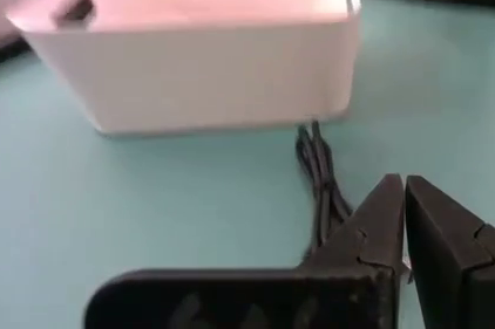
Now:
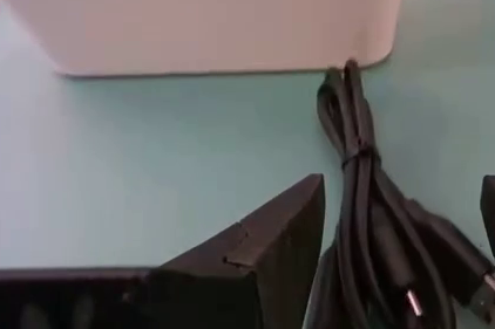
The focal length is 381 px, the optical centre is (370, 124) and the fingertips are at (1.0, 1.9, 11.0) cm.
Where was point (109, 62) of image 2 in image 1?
[140, 123]
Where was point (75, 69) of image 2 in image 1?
[113, 129]
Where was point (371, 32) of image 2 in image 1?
[331, 94]
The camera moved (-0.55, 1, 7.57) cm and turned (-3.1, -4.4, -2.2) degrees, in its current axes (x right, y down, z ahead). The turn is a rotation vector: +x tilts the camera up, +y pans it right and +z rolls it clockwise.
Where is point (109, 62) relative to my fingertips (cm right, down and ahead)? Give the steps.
In image 1: (140, 123)
Lens distortion: small
With the camera's turn undone = (140, 123) rotated by (3.1, 4.4, 2.2) degrees = (178, 95)
Disparity in x = 178 - 109 = 69 px
Pixels from centre = 178 - 370 = -192 px
Depth = (focal length · move right - pixels from centre · move ahead) / disparity = (381 · (-0.55) - (-192) · 7.57) / 69 = (-209.55 - (-1453.44)) / 69 = 1243.89 / 69 = 18.0 cm
Right of the camera ≈ -12.5 cm
Down from the camera ≈ -2.9 cm
Offset = (right, down, depth) - fingertips = (-12.5, -2.9, 18.0) - (1.0, 1.9, 11.0) = (-13.5, -4.8, 7.0) cm
If I closed now, would that point be between the fingertips? no
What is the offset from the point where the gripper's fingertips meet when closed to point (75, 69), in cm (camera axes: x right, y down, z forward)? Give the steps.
In image 1: (113, 129)
Lens distortion: small
With the camera's turn undone = (113, 129) rotated by (3.1, 4.4, 2.2) degrees = (154, 100)
Disparity in x = 154 - 75 = 79 px
Pixels from centre = 154 - 370 = -216 px
Depth = (focal length · move right - pixels from centre · move ahead) / disparity = (381 · (-0.55) - (-216) · 7.57) / 79 = (-209.55 - (-1635.12)) / 79 = 1425.57 / 79 = 18.0 cm
Right of the camera ≈ -14.1 cm
Down from the camera ≈ -2.6 cm
Offset = (right, down, depth) - fingertips = (-14.1, -2.6, 18.0) - (1.0, 1.9, 11.0) = (-15.1, -4.5, 7.0) cm
If I closed now, would that point be between the fingertips? no
